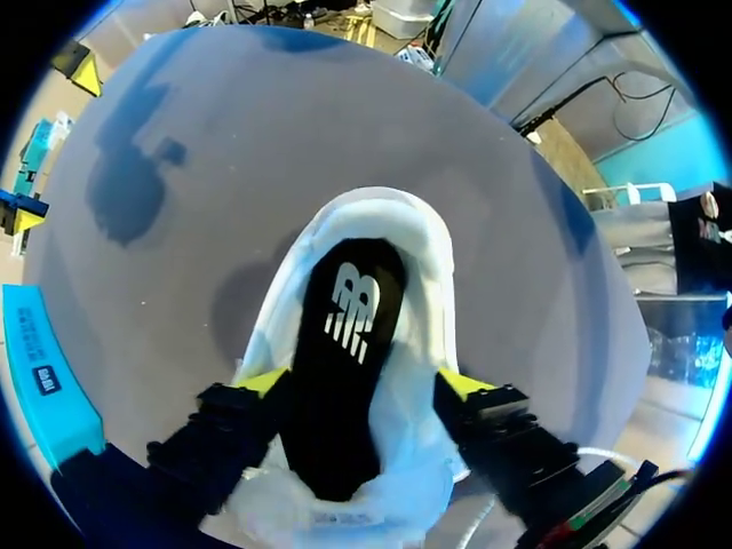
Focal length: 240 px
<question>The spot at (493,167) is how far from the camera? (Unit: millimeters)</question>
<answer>208</answer>
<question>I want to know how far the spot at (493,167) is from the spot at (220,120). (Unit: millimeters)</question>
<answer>295</answer>
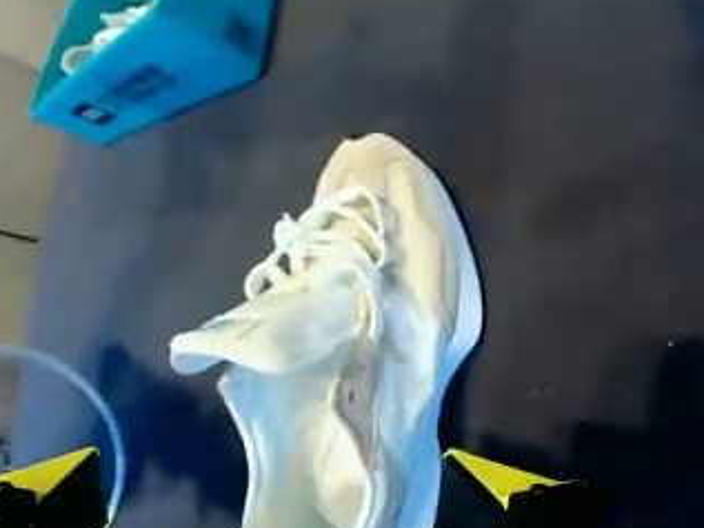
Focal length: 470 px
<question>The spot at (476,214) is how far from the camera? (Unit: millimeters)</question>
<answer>304</answer>
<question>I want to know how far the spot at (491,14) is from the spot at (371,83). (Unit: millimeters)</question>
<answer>119</answer>
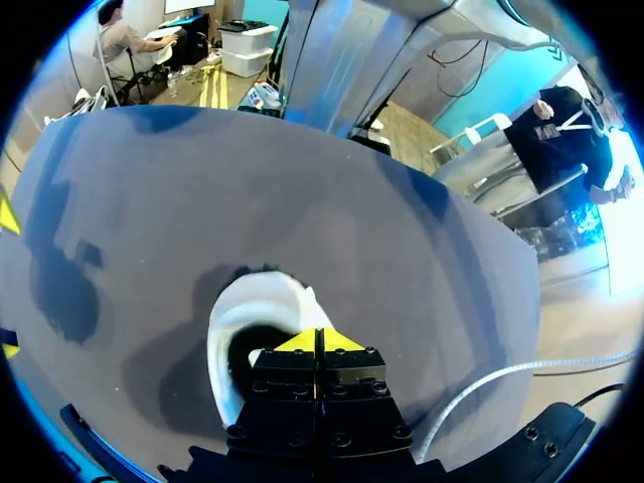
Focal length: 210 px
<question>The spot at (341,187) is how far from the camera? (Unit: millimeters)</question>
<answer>257</answer>
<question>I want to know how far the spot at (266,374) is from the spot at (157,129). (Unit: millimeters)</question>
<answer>341</answer>
